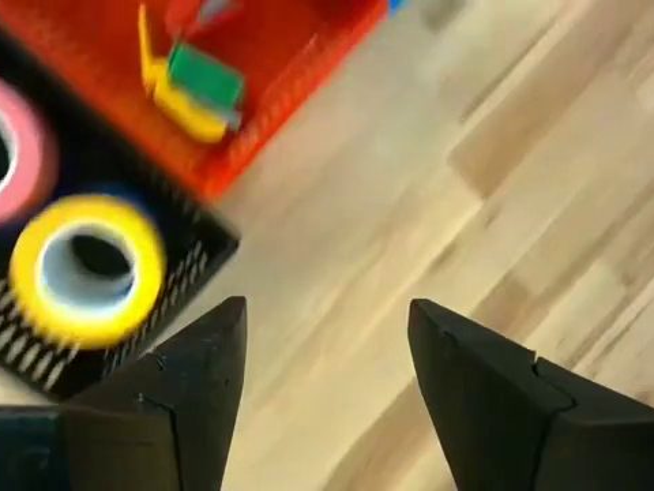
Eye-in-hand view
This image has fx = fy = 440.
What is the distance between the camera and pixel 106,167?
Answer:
22.0 centimeters
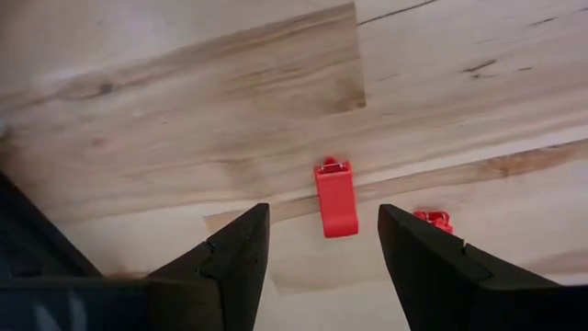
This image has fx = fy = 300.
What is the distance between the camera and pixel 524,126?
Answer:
14.6 centimeters
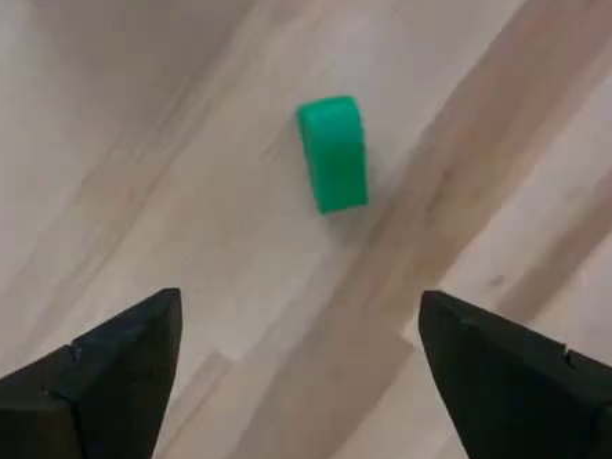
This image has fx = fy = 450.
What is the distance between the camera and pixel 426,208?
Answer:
17.8 centimeters
